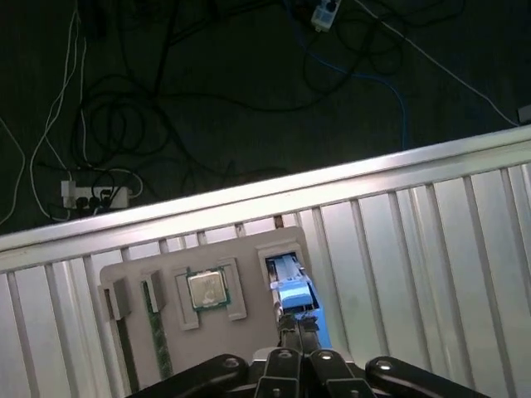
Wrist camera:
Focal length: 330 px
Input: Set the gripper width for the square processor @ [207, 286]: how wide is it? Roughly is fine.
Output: 3 cm
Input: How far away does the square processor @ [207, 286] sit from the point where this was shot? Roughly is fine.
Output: 31 cm
